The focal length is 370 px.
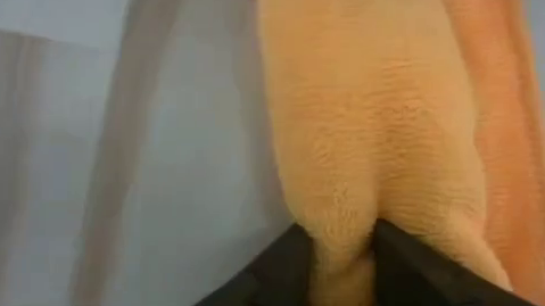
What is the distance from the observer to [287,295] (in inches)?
2.42

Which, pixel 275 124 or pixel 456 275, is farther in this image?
pixel 275 124

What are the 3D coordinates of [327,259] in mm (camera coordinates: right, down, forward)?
(14, 28, 94)

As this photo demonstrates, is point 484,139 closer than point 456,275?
No

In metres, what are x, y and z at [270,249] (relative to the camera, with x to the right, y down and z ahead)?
(0.000, 0.022, 0.082)

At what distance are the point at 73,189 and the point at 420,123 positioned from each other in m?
0.091

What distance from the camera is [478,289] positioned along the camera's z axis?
0.061m

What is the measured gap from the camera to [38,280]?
0.089m

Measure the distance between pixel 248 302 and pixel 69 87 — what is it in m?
0.071

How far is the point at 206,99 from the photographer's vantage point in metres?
0.099

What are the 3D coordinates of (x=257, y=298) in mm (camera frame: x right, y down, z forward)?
(-2, 24, 60)

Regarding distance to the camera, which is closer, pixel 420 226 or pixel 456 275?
pixel 456 275

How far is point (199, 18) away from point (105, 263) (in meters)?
0.067

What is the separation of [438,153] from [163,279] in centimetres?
7.9

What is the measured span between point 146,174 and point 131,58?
3.0cm

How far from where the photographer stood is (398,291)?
0.079 metres

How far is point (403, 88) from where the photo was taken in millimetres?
102

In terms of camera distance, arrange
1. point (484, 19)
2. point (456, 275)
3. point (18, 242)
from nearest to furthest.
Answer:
point (456, 275)
point (18, 242)
point (484, 19)

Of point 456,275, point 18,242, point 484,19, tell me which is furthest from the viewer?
point 484,19

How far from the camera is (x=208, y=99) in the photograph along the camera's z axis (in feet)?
0.325

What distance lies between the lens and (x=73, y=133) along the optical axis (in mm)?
94

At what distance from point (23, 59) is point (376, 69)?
90 mm

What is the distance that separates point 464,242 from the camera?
9.2 cm
